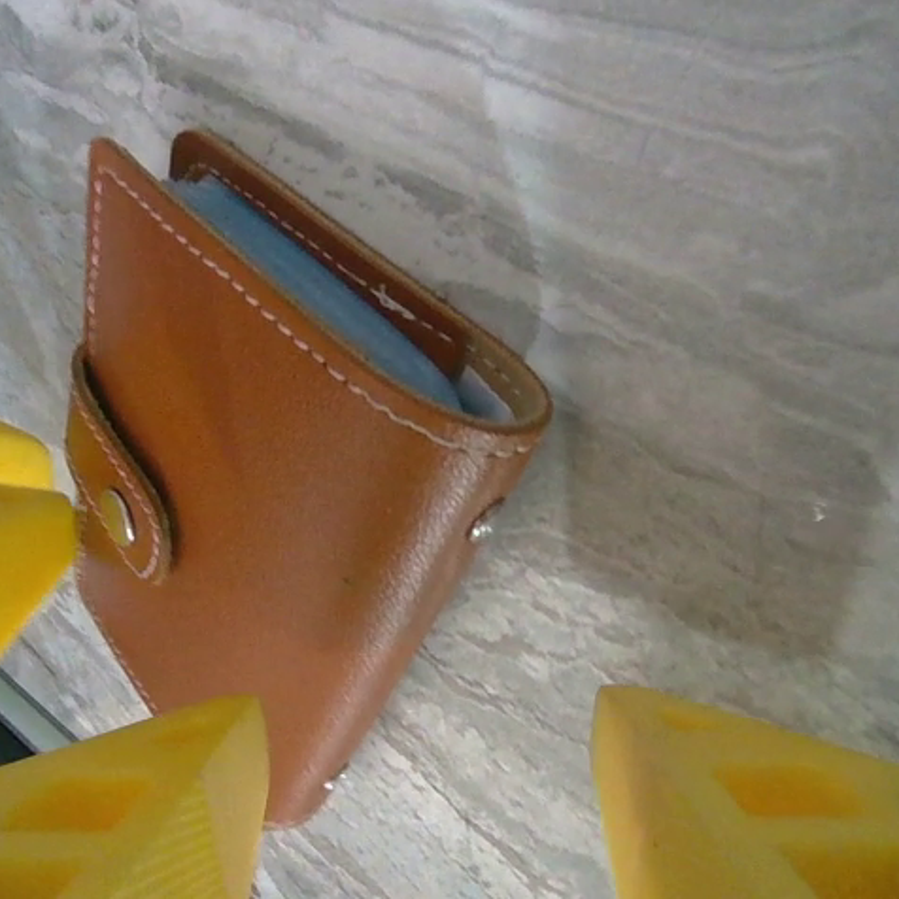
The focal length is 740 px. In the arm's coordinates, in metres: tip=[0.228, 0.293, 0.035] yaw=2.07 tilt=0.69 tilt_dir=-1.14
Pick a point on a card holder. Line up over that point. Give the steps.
Card holder: at (288, 503)
Spot straight below the gripper: (523, 639)
Error right in the image ≈ -0.024 m
Error up in the image ≈ 0.023 m
Image right, in the arm's axes = (cos(yaw), sin(yaw)) = (cos(2.07), sin(2.07)) = (-0.479, 0.878)
Image up, in the arm's axes = (-sin(yaw), cos(yaw)) = (-0.878, -0.479)
Move = error right × image right + error up × image up = -0.024 × (-0.479, 0.878) + 0.023 × (-0.878, -0.479) = (-0.009, -0.032) m
New position = tip + move = (0.228, 0.293) + (-0.009, -0.032) = (0.219, 0.261) m
Distance to move = √((-0.009)² + (-0.032)²) = 0.033 m
Lined up already (within 0.02 m)? 0.033 ≥ 0.02, so no
